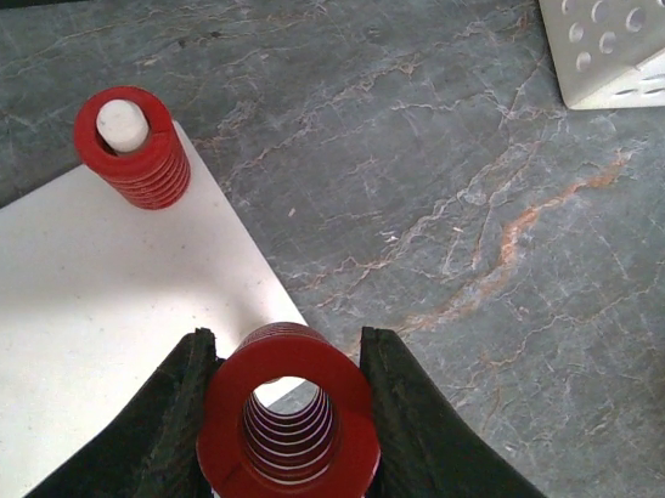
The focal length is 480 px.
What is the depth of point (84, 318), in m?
0.18
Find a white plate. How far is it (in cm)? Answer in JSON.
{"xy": [57, 327], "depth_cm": 17.7}
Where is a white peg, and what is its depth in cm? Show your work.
Location: (123, 125)
Opposite edges: (107, 102), (137, 147)
Span in the image = sqrt((137 - 107)**2 + (147 - 102)**2) = 54 px
True span ~ 1.6 cm
Distance from the camera = focal length * true span / span in the image = 480 * 1.6 / 54 = 14.2 cm
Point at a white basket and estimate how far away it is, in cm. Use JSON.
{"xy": [618, 1], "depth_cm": 18.7}
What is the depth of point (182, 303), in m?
0.18
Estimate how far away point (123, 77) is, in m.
0.22
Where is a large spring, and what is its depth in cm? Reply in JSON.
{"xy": [283, 425], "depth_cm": 10.1}
